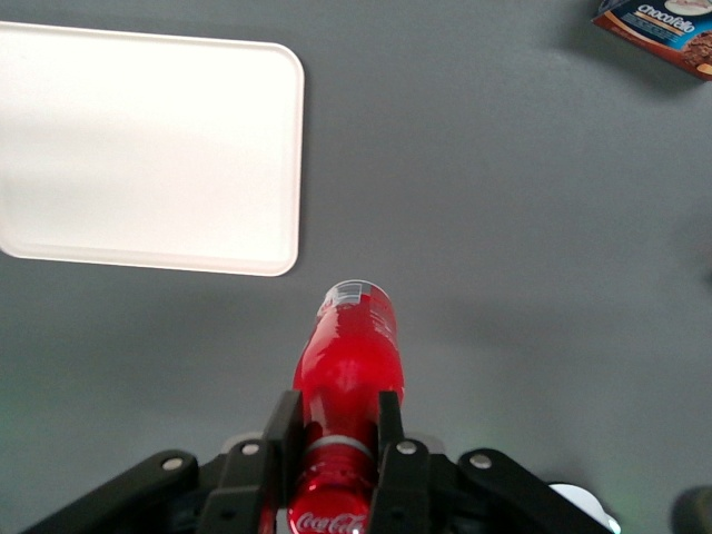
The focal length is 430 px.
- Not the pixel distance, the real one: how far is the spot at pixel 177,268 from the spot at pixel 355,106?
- 0.294 metres.
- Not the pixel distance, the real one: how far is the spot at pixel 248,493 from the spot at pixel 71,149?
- 0.548 metres.
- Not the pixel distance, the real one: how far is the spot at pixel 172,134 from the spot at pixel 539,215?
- 0.431 metres.
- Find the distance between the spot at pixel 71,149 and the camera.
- 0.494 metres.
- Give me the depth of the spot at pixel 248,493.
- 0.084 metres.
